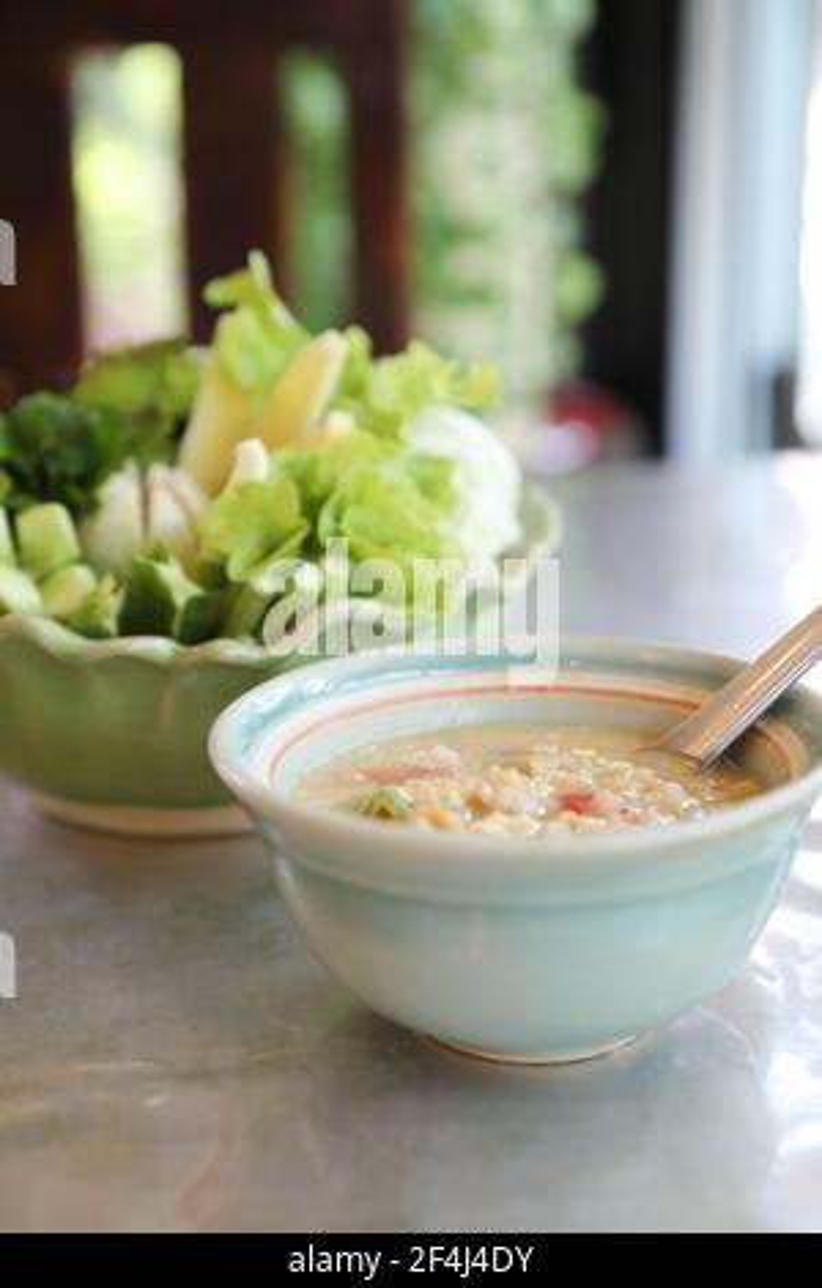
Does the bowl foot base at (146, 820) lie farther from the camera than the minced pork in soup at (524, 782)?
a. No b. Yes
b
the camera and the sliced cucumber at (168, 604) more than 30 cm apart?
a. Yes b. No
a
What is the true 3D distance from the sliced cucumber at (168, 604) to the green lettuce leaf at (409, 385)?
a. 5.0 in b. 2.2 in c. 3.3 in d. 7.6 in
a
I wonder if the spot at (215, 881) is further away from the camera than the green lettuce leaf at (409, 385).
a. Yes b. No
b
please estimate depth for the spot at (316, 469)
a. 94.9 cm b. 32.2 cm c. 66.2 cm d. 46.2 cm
c
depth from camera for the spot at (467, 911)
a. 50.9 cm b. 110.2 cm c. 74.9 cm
a
